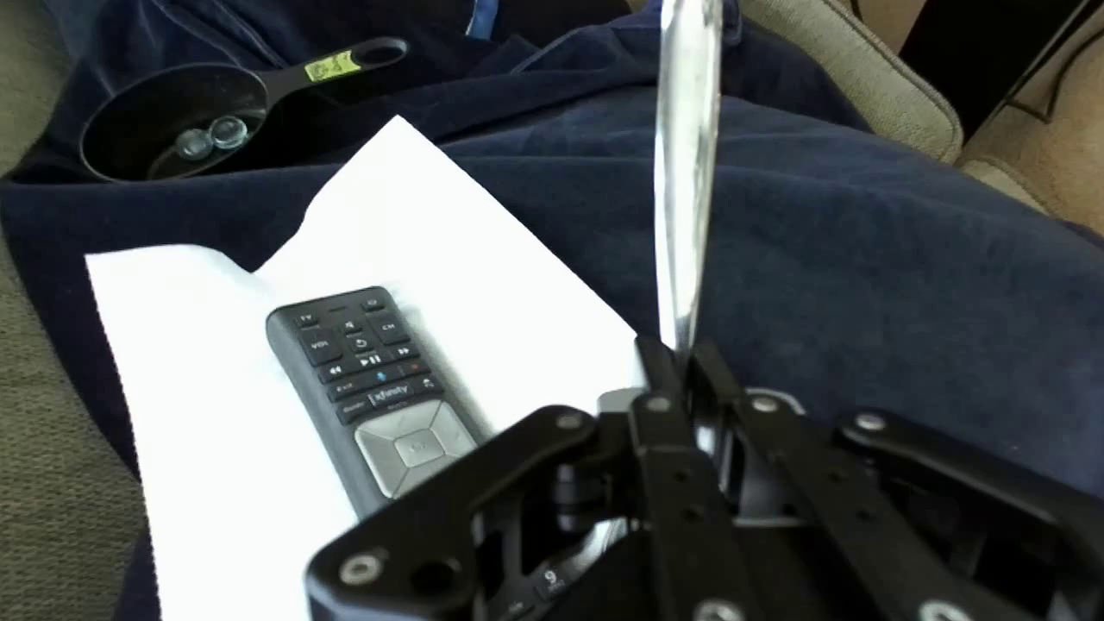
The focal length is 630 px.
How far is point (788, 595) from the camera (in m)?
0.08
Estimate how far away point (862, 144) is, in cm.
33.6
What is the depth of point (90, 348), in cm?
28.9
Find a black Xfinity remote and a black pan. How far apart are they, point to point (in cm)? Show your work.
Black Xfinity remote: at (392, 423), depth ≈ 21.9 cm
Black pan: at (174, 126), depth ≈ 34.9 cm
Gap in the image plane ≈ 20.9 cm
Depth gap = 34.9 - 21.9 = 13.0 cm
Total distance = √(gap in the image plane² + depth gap²) = √(20.9² + 13.0²) = 24.6 cm
